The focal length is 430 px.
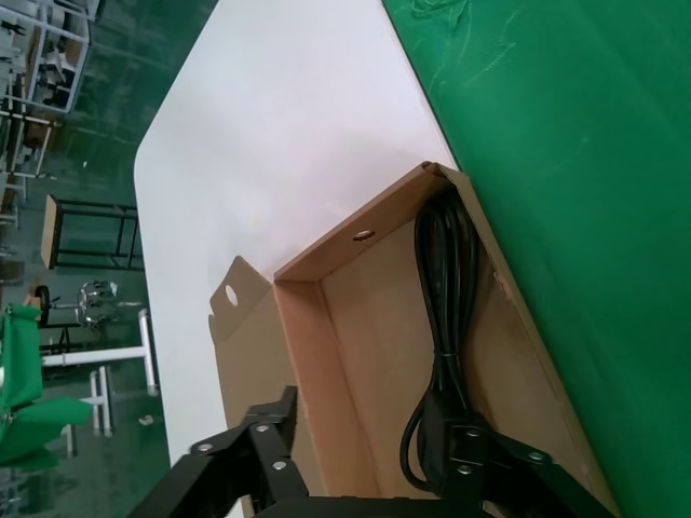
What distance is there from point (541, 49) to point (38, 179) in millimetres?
6715

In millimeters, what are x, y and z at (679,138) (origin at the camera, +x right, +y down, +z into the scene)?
(180, -63, 223)

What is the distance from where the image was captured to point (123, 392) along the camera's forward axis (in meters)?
3.01

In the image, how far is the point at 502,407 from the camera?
27.8 centimetres

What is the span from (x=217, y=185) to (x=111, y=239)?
9.441 ft

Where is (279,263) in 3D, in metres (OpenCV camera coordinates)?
(-0.069, 0.009, 0.466)

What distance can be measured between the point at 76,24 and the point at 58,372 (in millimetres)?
3076

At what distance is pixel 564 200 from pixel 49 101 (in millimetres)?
5228

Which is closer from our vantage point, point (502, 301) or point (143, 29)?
point (502, 301)

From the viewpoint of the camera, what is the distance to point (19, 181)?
5.07m

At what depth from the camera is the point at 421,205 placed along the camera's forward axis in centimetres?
31.1

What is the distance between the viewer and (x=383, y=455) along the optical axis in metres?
0.35

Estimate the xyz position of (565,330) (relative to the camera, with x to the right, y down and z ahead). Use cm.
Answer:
(13.7, 4.6, 25.8)

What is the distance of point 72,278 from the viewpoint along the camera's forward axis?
380.3cm

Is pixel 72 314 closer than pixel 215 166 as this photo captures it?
No

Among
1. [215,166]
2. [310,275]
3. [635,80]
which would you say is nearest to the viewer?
[635,80]

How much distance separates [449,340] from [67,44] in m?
4.87

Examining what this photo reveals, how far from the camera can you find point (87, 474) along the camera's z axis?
11.500 feet

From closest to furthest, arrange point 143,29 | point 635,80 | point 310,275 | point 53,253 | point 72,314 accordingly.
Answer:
point 635,80 → point 310,275 → point 53,253 → point 143,29 → point 72,314

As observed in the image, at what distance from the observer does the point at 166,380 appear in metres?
0.67

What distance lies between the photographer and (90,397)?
10.500 feet

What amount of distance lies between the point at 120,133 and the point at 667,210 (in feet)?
12.82

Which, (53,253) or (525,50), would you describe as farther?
(53,253)
